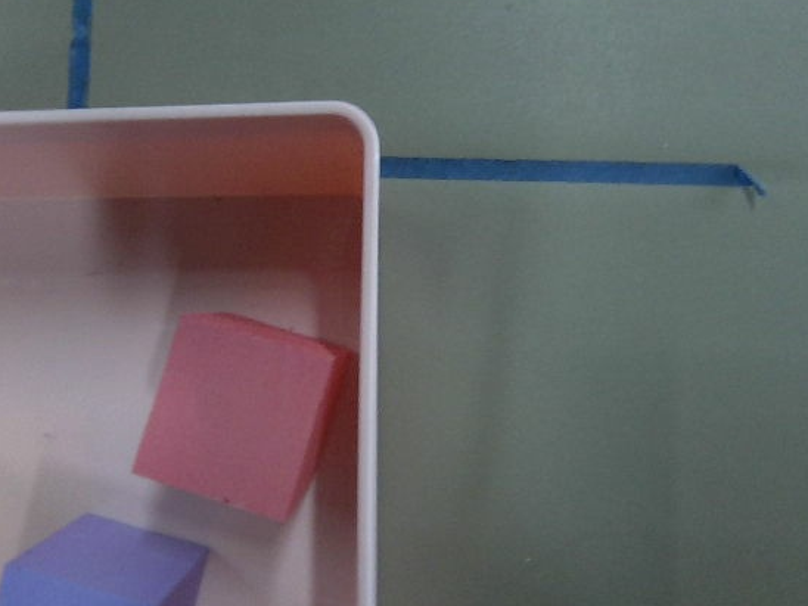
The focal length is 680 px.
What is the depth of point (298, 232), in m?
0.316
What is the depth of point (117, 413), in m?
0.317
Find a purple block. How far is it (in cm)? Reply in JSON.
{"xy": [105, 581], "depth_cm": 26.0}
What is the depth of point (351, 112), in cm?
21.2
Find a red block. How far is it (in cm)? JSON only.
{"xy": [248, 389], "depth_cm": 25.5}
